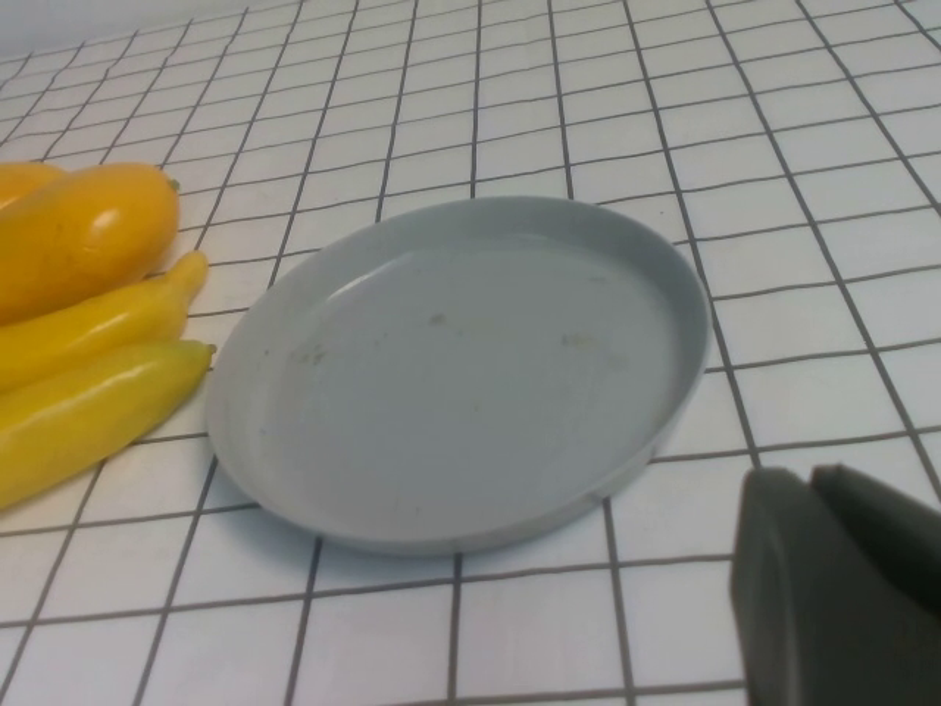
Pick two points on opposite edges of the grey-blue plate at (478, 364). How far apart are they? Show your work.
Actual span ~ 19.0 cm
Edge pixels: (209, 427), (708, 327)
Apparent span = sqrt((708 - 209)**2 + (427 - 327)**2) = 509 px
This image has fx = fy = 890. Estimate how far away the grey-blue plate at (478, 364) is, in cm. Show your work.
Distance = focal length * actual span / apparent span = 890 * 19.0 / 509 = 33.2 cm
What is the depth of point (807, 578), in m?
0.088
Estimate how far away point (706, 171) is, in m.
0.430
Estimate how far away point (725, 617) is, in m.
0.260
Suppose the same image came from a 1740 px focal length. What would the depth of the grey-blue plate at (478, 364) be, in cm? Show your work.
Distance = focal length * actual span / apparent span = 1740 * 19.0 / 509 = 65.0 cm
